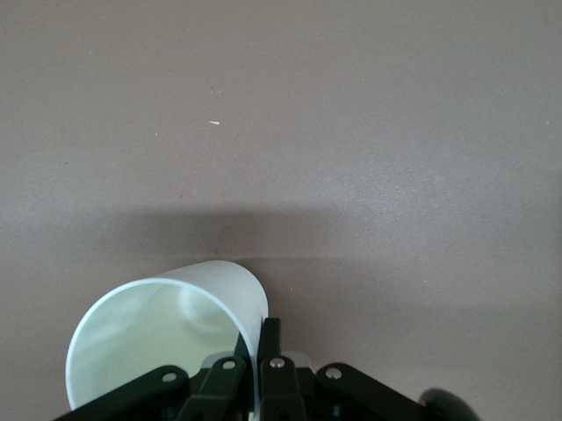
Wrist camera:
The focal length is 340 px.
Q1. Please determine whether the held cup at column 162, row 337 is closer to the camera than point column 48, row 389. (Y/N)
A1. Y.

